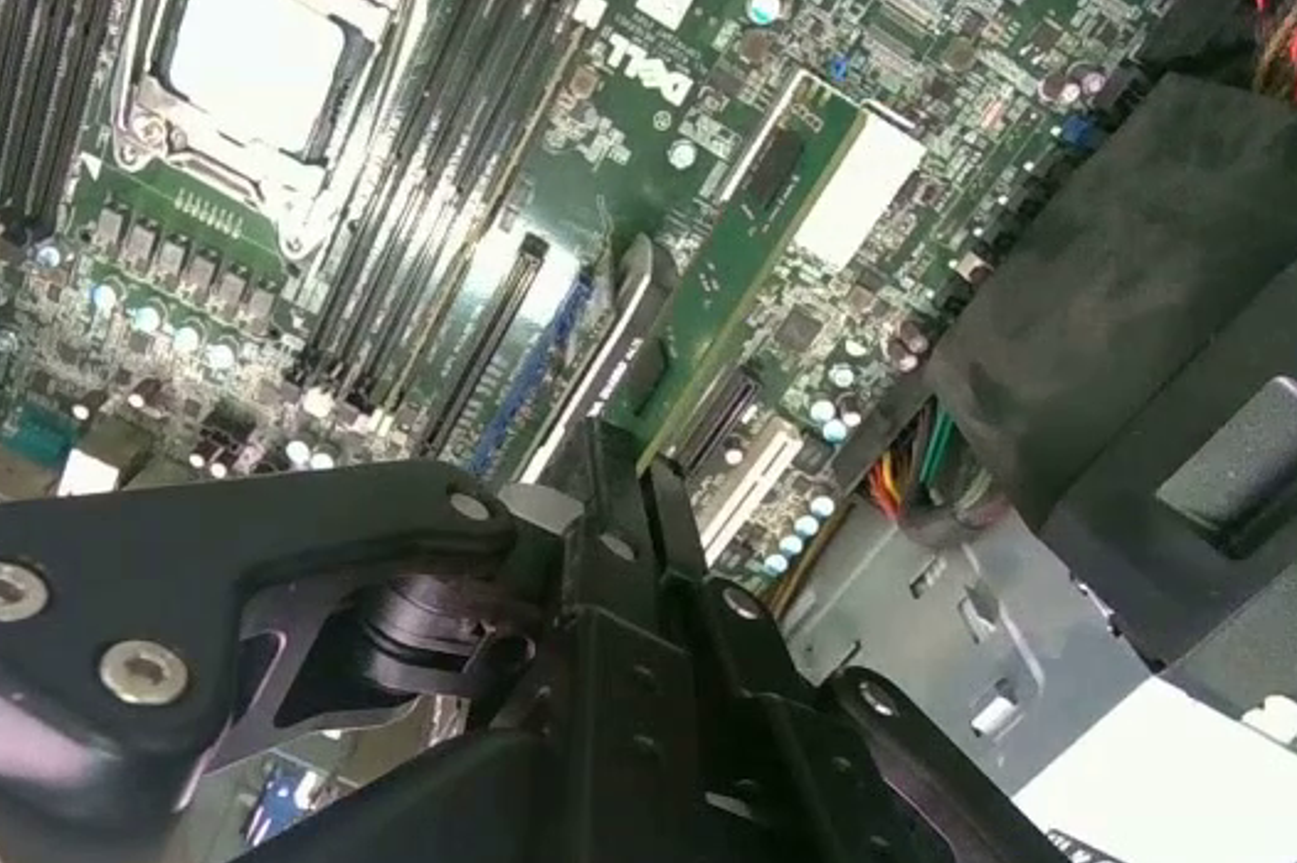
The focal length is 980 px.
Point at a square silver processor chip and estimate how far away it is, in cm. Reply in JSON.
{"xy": [255, 57], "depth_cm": 27.7}
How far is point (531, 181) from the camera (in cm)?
29.6
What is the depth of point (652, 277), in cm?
24.6
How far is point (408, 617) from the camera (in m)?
0.114
